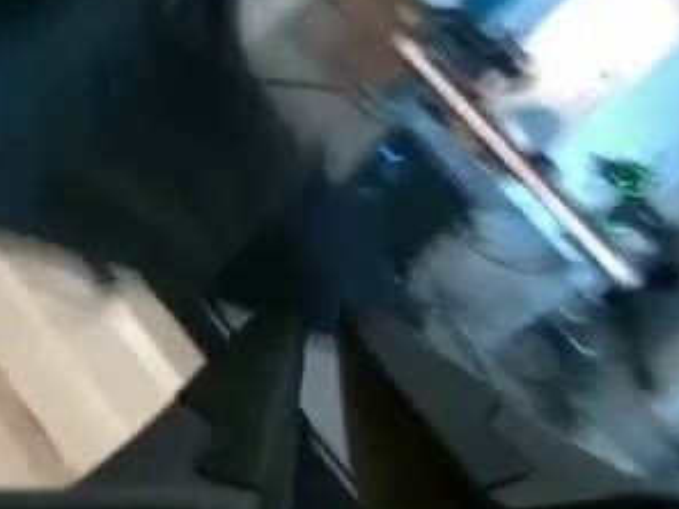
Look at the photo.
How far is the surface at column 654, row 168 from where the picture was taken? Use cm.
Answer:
367.7 cm
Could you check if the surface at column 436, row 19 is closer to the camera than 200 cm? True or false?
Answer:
false
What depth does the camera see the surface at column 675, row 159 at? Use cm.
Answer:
367.1 cm
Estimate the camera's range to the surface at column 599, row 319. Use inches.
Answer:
132.7 in
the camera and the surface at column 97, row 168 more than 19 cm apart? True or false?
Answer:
false
